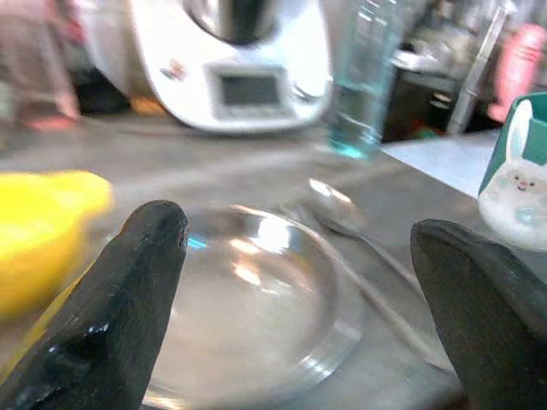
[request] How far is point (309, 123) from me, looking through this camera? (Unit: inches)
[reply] 22 in
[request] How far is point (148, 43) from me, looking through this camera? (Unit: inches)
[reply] 20 in
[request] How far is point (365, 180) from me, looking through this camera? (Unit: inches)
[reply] 17 in
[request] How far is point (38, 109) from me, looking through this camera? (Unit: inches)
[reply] 20 in
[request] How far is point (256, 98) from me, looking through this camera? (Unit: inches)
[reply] 21 in
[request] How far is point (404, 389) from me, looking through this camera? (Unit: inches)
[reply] 8 in
